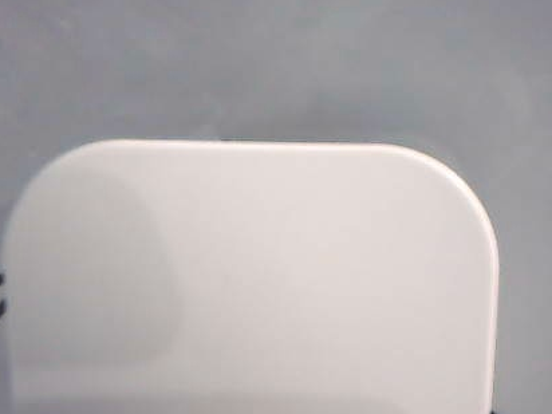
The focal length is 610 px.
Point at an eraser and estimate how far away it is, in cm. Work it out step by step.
Position in the image: (252, 359)
Opposite edges: (11, 363), (493, 363)
Size in pixels = 493 - 11 = 482 px
True size: about 6.8 cm
Depth = focal length * true size / size in pixels = 610 * 6.8 / 482 = 8.6 cm
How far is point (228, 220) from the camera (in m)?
0.084
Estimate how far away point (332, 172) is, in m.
0.083
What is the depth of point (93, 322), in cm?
8.5
